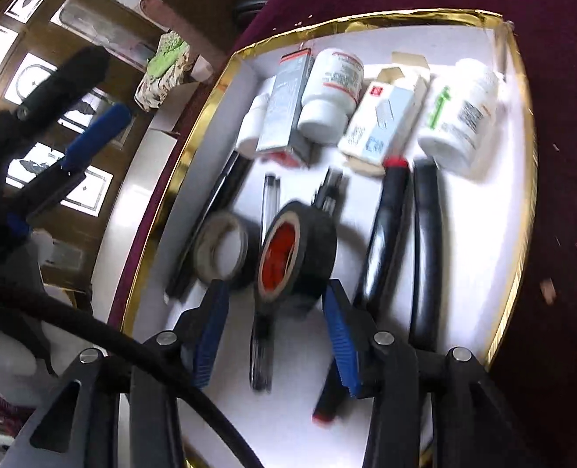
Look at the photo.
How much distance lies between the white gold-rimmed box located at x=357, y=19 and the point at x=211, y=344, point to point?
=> Approx. 7.7 inches.
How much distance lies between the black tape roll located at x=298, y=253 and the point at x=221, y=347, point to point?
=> Approx. 4.3 inches.
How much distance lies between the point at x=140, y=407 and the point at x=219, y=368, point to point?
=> Approx. 5.4 inches.
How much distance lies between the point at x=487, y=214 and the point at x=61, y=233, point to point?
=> Approx. 126.9 inches.
